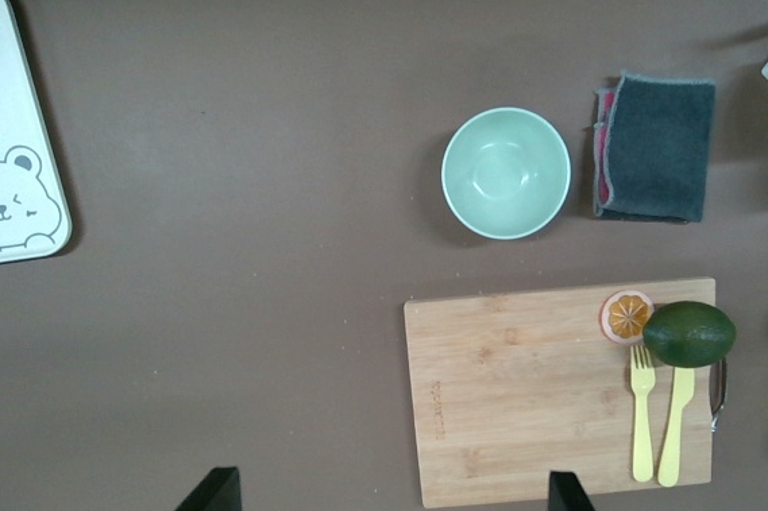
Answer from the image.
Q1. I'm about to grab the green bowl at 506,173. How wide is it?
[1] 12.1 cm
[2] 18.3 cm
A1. [1] 12.1 cm

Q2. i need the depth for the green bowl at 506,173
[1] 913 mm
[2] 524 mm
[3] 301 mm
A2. [2] 524 mm

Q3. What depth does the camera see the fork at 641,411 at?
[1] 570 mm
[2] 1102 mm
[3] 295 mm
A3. [1] 570 mm

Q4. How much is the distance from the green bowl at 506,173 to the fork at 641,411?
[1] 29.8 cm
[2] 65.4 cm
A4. [1] 29.8 cm

